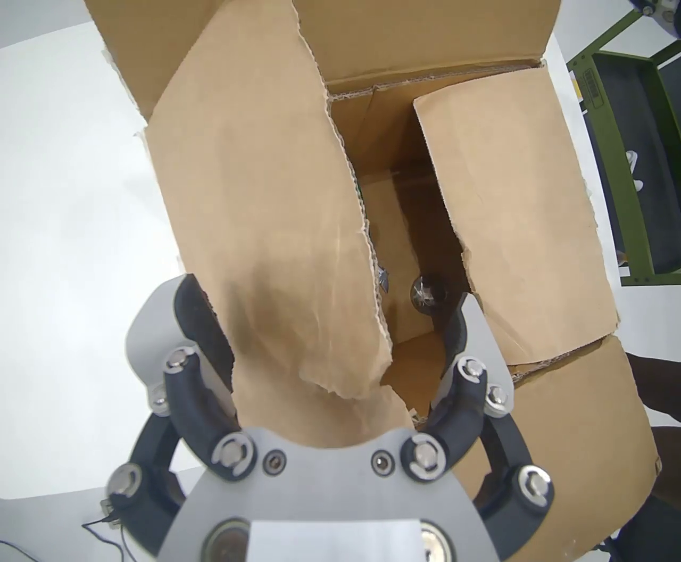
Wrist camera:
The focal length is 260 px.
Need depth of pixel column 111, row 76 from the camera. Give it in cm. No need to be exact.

Roughly 29 cm.

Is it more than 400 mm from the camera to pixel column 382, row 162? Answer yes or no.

no

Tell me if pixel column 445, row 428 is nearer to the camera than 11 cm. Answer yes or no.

yes

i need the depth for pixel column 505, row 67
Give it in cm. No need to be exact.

Looks like 19 cm.

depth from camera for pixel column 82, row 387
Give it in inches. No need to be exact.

Close to 11 in.

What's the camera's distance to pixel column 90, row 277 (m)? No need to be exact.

I'd say 0.29 m.

